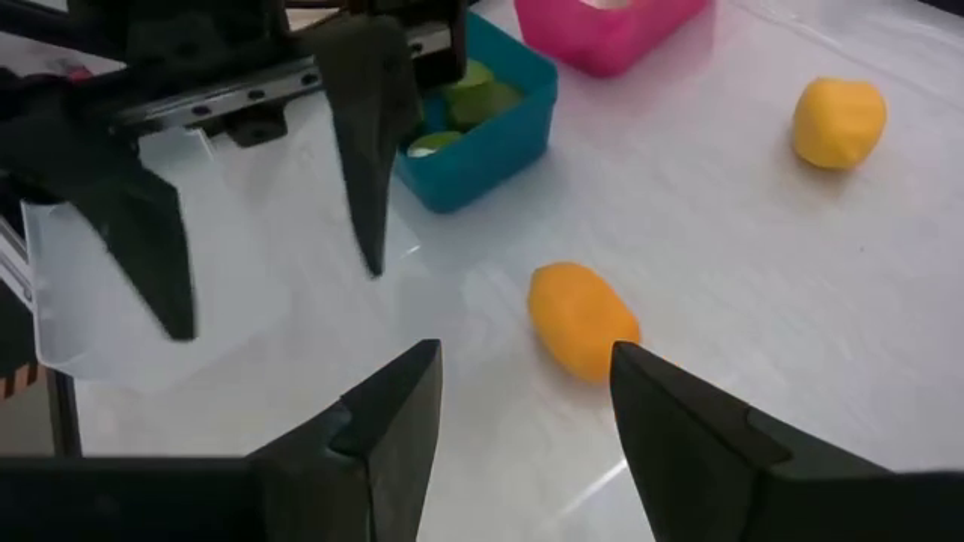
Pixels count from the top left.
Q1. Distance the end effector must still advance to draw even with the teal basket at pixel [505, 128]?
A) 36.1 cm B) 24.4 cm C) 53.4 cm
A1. B) 24.4 cm

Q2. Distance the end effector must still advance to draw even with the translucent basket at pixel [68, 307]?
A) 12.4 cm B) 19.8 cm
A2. B) 19.8 cm

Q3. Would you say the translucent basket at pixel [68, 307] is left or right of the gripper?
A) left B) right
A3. A) left

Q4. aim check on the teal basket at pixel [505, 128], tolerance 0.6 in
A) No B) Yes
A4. A) No

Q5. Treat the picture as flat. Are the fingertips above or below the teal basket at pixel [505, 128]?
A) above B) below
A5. B) below

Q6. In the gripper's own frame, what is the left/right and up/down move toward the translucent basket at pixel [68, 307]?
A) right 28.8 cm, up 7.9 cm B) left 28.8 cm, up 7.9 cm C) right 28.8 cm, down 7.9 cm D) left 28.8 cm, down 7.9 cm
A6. D) left 28.8 cm, down 7.9 cm

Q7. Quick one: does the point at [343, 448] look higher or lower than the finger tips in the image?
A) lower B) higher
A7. A) lower

